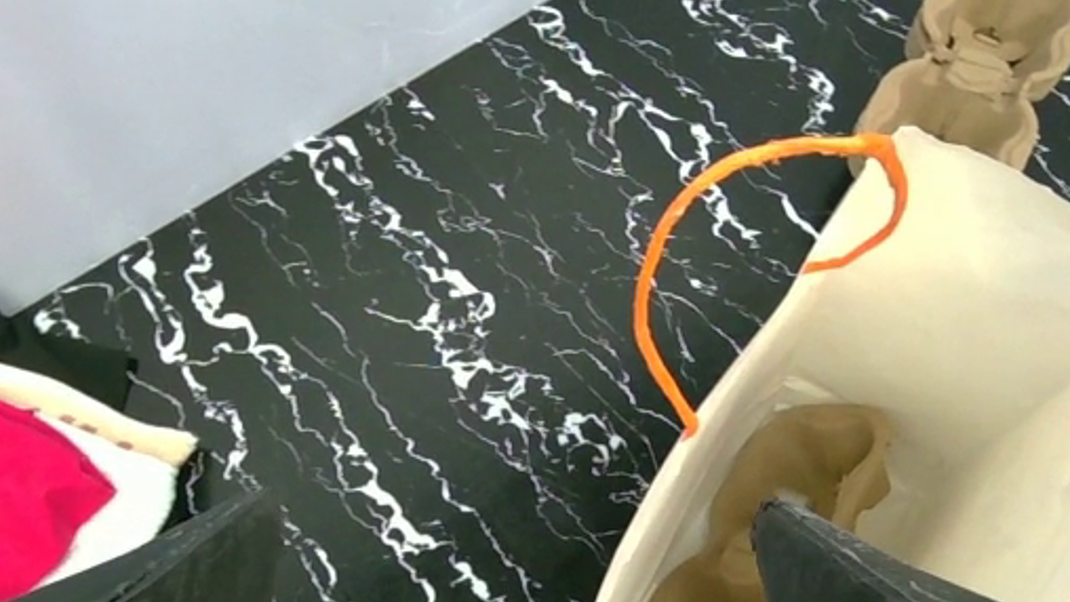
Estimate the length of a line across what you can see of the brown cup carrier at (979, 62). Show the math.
True span ~ 10.2 cm
Opposite edges: (910, 31), (1048, 94)
Span in pixels = sqrt((1048 - 910)**2 + (94 - 31)**2) = 152 px
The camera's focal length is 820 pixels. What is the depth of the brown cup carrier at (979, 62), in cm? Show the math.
Depth = focal length * true span / span in pixels = 820 * 10.2 / 152 = 55.0 cm
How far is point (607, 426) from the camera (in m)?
0.543
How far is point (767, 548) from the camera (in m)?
0.145
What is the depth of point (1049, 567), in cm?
26.2
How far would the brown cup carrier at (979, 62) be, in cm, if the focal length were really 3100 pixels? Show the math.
Depth = focal length * true span / span in pixels = 3100 * 10.2 / 152 = 208.0 cm
